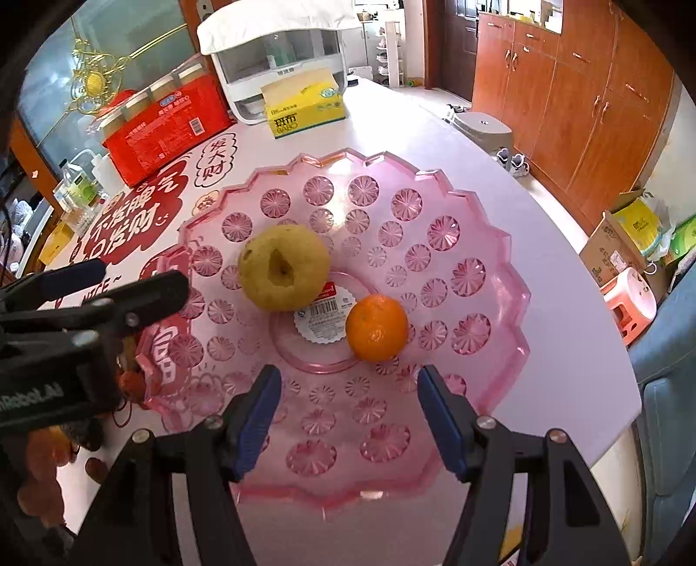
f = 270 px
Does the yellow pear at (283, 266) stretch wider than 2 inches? Yes
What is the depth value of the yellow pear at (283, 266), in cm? 18.6 centimetres from the camera.
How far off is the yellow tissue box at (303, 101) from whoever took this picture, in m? 0.355 metres, roughly.
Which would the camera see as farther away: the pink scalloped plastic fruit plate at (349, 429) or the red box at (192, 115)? Farther: the red box
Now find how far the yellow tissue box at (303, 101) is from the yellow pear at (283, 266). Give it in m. It comes to 0.356 metres.
